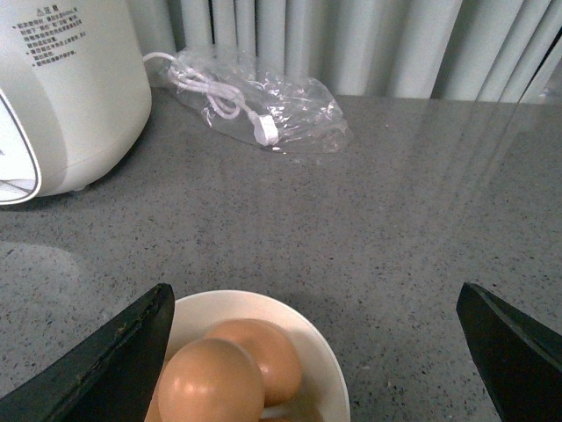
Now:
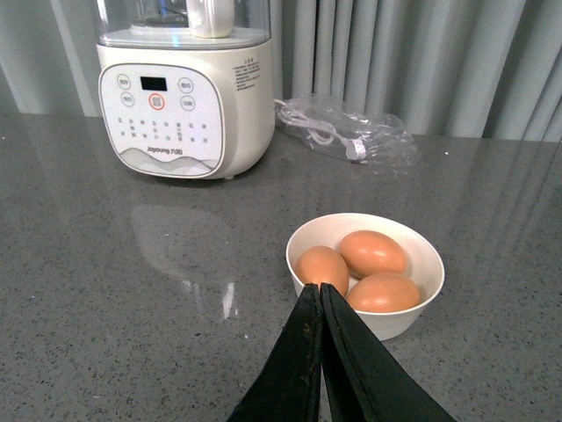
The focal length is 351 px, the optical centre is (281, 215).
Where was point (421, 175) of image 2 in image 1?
[352, 166]
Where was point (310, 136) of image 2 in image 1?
[209, 107]
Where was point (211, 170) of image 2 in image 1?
[28, 193]
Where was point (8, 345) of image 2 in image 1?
out of view
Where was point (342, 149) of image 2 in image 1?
[250, 128]
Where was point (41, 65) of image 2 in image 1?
out of view
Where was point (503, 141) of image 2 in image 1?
[455, 102]
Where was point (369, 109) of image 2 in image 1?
[290, 64]
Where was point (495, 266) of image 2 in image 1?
[436, 336]
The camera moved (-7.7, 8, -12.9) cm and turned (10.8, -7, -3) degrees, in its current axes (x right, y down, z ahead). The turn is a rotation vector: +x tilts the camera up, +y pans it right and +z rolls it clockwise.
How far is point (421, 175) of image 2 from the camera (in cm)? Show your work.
Match in image 1: (352, 166)
Lens distortion: small
With the camera's turn undone = (352, 166) rotated by (-10.8, 7, 3) degrees = (398, 237)
Parallax in y = 237 - 175 = 62 px
Pixels from centre = 237 - 215 = 22 px
Depth = (focal length × move down - pixels from centre × move ahead) / parallax = (351 × 8 - 22 × (-12.9)) / 62 = (2808 - (-283.8)) / 62 = 3091.8 / 62 = 49.9 cm
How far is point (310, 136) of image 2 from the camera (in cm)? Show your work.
Match in image 1: (209, 107)
Lens distortion: small
With the camera's turn undone = (209, 107) rotated by (-10.8, 7, 3) degrees = (259, 175)
Parallax in x = 259 - 310 = -51 px
Pixels from centre = 259 - 281 = -22 px
Depth = (focal length × move right - pixels from centre × move ahead) / parallax = (351 × (-7.7) - (-22) × (-12.9)) / (-51) = (-2702.7 - 283.8) / (-51) = -2986.5 / (-51) = 58.6 cm
